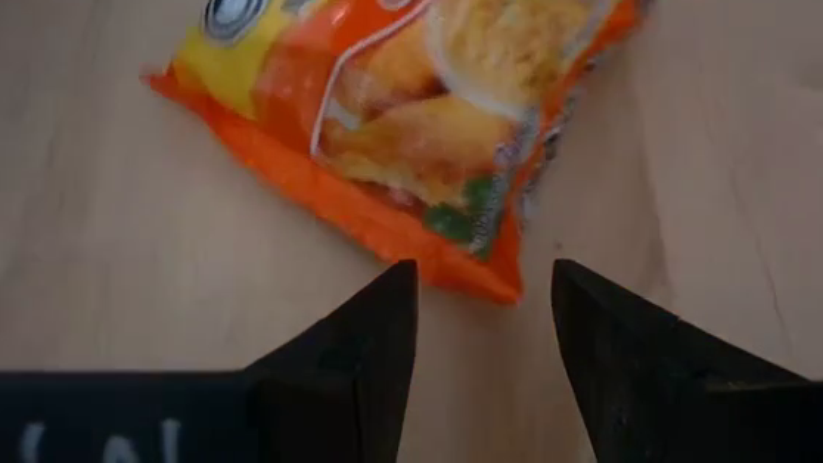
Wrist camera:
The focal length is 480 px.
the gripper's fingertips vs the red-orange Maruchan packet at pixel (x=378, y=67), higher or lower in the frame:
lower
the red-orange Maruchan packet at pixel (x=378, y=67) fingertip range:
5.7 cm
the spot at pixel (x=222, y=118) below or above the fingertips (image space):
above
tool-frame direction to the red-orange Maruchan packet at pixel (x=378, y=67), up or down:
up
